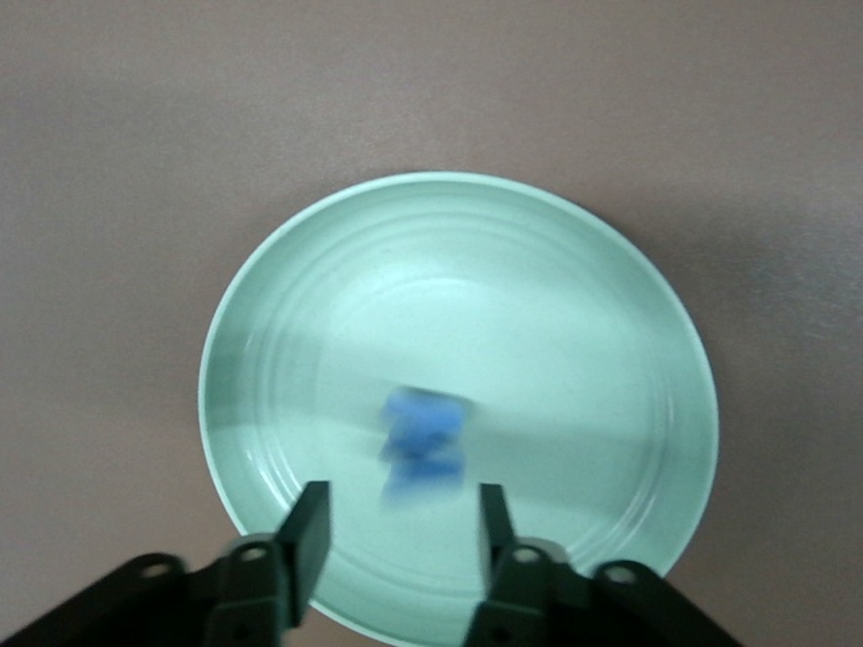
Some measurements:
Question: In camera-relative terms, what left/right, up/down and forward/back movement carries the blurred blue letter located at (426, 440) to the position of the mint green plate located at (567, 309)? I need it in meters.
Answer: 0.054 right; 0.054 up; 0.021 back

Question: is a 0.08 m opening between the fingers too small for the blurred blue letter?
Answer: no

